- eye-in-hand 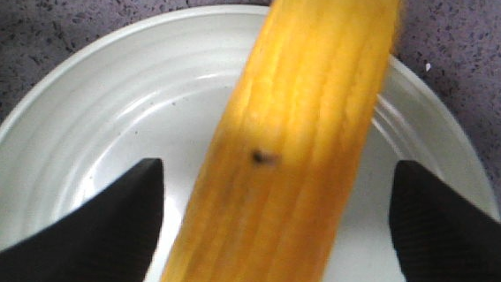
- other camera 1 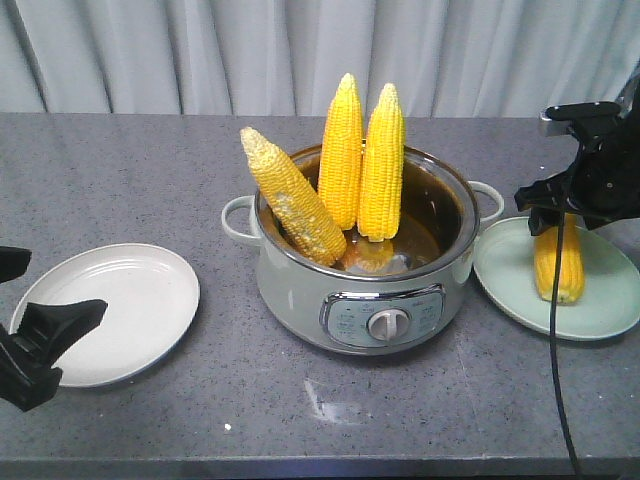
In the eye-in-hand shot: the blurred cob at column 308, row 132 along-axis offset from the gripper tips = 2.2 centimeters
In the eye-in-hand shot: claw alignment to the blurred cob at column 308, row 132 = 0.8 centimeters right, then 0.7 centimeters up
